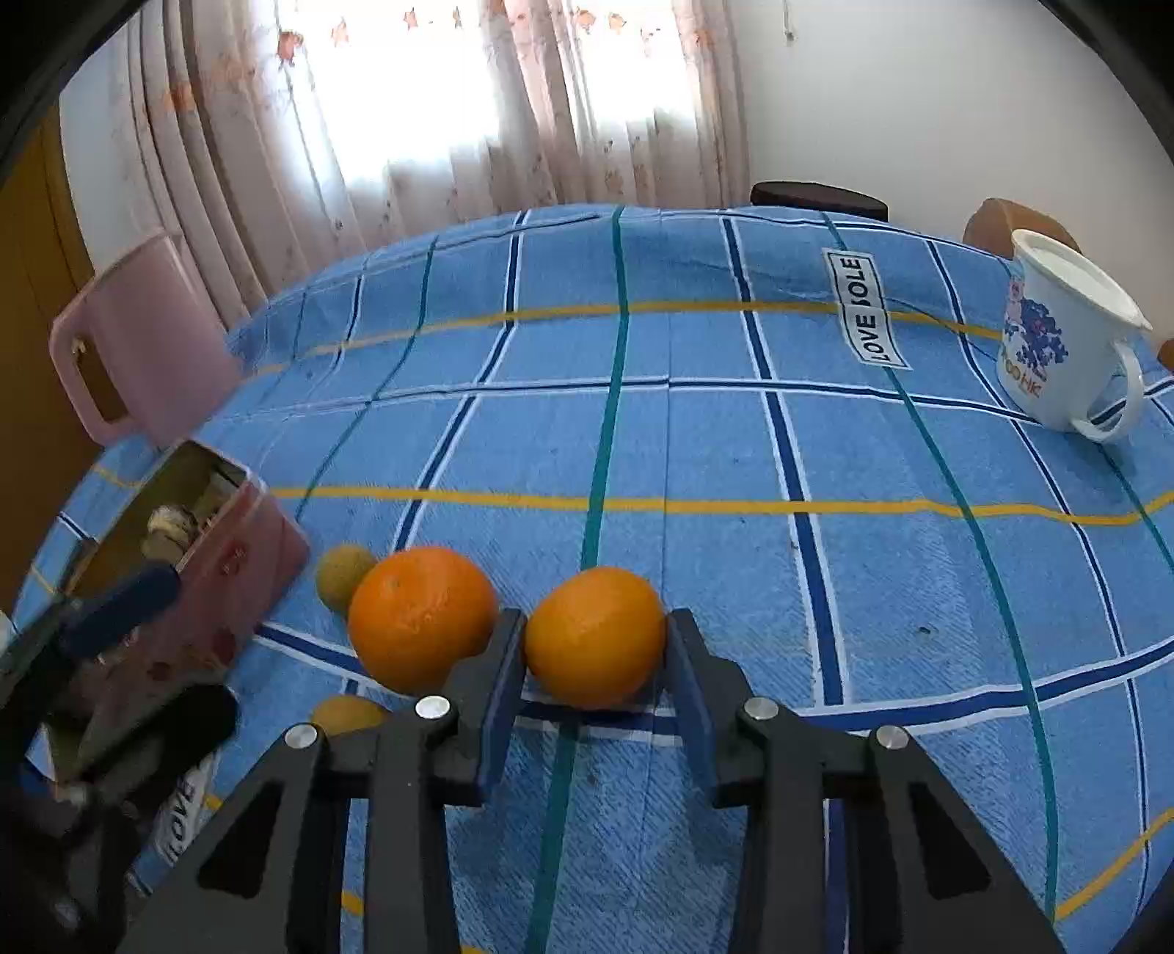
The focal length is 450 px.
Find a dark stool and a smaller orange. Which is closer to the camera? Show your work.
Dark stool: at (817, 197), depth ≈ 132.7 cm
Smaller orange: at (596, 634), depth ≈ 10.4 cm
Depths: 10.4 < 132.7
Closer: smaller orange
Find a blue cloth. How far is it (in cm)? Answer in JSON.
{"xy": [943, 538], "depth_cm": 12.8}
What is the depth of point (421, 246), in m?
0.316
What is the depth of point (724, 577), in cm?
13.9
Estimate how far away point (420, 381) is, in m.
0.258
